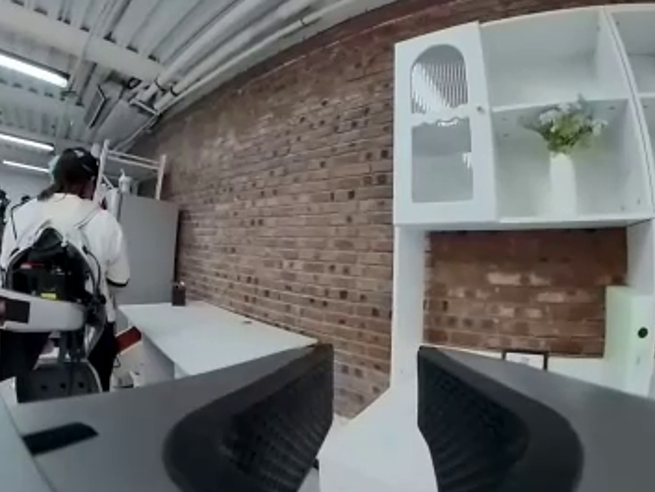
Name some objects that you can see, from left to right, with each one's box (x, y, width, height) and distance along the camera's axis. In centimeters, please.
- white table: [119, 301, 196, 78]; 118.3 cm
- small dark picture frame: [501, 349, 48, 20]; 78.0 cm
- green flower bouquet: [523, 97, 84, 59]; 62.9 cm
- white flower vase: [549, 154, 28, 58]; 68.9 cm

